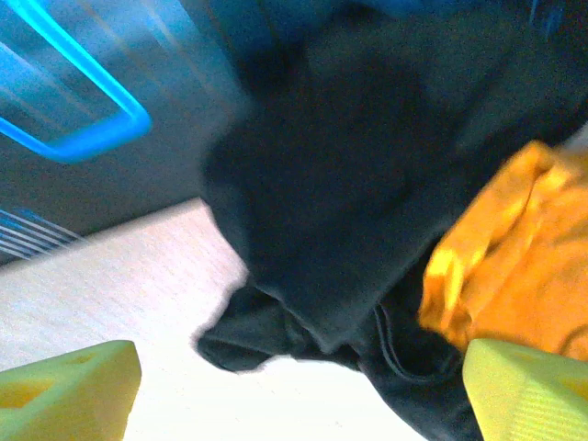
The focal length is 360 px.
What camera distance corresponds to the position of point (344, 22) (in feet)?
0.936

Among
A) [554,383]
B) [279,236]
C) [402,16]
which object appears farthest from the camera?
[402,16]

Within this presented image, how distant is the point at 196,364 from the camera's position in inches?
15.52

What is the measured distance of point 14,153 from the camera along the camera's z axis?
1.190ft

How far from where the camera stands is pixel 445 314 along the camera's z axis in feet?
0.783

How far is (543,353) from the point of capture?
0.261ft

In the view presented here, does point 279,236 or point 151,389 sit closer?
point 279,236

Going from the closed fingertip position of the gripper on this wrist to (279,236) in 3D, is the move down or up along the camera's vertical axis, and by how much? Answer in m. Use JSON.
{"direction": "up", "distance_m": 0.027}

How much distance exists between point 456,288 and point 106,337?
41.8 cm

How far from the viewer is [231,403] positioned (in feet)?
1.197

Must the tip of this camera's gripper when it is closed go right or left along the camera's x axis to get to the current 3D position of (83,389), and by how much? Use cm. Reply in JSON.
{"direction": "left", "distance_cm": 4.4}

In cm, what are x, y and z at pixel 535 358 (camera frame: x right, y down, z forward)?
(5.2, 2.9, 7.7)

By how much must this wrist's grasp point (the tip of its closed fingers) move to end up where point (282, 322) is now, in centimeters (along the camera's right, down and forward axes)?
(-1.0, 3.3, 15.2)

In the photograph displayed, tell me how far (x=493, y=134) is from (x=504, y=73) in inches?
1.63

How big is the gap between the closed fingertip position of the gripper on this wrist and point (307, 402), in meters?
0.283

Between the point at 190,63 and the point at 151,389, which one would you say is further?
the point at 151,389

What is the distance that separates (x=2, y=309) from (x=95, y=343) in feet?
0.669

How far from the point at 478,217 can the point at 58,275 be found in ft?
1.813

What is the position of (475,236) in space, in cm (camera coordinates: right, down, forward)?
(11.2, 0.8, 22.3)

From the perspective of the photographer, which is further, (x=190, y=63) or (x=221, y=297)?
(x=221, y=297)

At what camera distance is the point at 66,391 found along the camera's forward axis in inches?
2.61

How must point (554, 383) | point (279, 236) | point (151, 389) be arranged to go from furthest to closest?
point (151, 389) > point (279, 236) > point (554, 383)

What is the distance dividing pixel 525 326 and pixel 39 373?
257 millimetres

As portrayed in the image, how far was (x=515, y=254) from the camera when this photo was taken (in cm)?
23.3

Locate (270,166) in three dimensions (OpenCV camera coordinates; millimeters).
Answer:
(-18, -41, 258)

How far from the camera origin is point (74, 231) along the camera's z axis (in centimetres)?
50.8

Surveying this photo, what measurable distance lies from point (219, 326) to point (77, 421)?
19.7 centimetres
